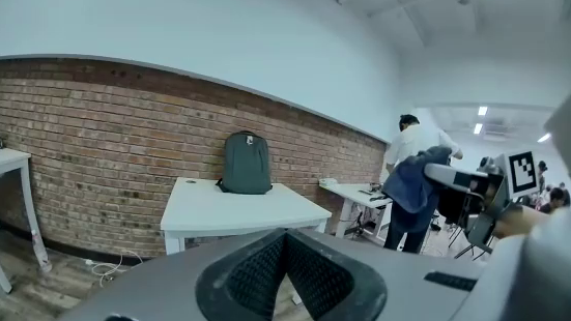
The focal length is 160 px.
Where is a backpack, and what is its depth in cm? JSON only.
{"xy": [247, 164], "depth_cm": 91.3}
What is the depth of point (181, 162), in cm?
92.9
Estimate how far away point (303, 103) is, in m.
1.194
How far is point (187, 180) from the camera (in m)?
0.901
